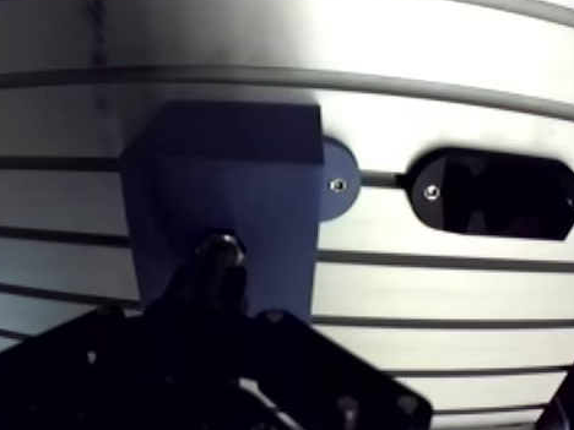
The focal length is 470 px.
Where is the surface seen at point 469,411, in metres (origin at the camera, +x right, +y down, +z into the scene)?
(0.149, 0.161, 0.342)

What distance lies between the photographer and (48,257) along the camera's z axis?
27.6 cm

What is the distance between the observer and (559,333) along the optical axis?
29.1 cm

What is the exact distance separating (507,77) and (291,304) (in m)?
0.149

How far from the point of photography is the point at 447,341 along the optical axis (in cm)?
29.6

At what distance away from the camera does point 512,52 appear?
19.9cm

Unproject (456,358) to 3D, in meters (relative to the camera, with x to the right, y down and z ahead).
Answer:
(0.119, 0.101, 0.305)

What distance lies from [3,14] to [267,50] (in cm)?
14.3

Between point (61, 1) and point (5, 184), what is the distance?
0.118 meters

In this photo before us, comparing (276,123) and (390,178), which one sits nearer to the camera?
(276,123)

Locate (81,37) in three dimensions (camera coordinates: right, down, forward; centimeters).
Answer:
(-10.1, -8.8, 20.4)

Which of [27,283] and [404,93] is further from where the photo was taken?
[27,283]

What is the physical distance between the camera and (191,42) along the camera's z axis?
0.675 ft

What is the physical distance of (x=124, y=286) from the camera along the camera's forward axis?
0.932 feet

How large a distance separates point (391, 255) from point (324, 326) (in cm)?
6.6

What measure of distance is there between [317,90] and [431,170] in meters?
0.068

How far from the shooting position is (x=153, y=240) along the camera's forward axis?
0.179m

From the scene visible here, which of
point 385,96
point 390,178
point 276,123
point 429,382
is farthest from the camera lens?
point 429,382

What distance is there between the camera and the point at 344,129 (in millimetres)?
225

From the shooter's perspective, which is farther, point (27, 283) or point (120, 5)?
point (27, 283)

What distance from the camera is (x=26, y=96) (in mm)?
221

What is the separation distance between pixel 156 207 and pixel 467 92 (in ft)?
0.517

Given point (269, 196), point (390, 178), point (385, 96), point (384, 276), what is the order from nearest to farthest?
1. point (269, 196)
2. point (385, 96)
3. point (390, 178)
4. point (384, 276)
